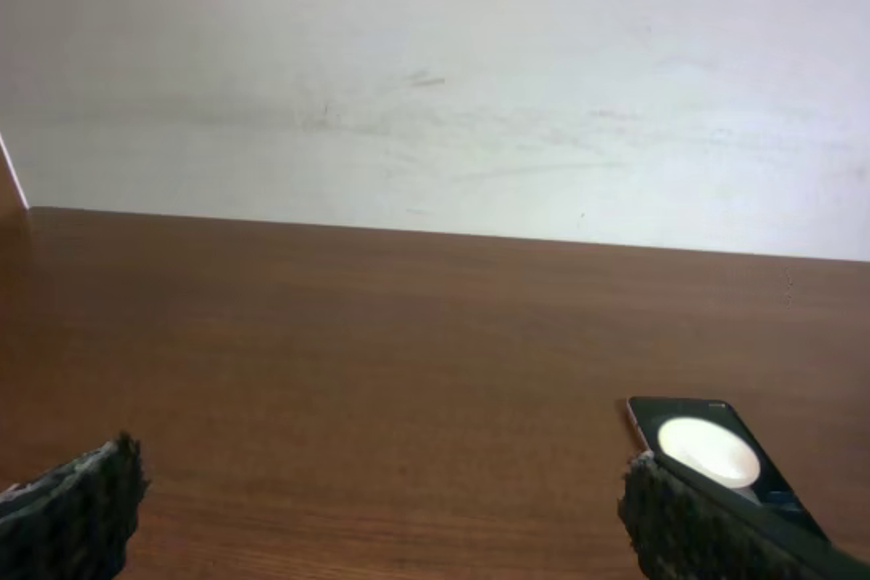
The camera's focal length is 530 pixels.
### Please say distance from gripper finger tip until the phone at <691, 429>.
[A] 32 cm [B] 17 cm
A

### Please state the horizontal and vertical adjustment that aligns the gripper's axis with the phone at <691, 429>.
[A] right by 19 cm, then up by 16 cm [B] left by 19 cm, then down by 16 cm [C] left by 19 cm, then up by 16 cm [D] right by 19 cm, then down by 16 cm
D

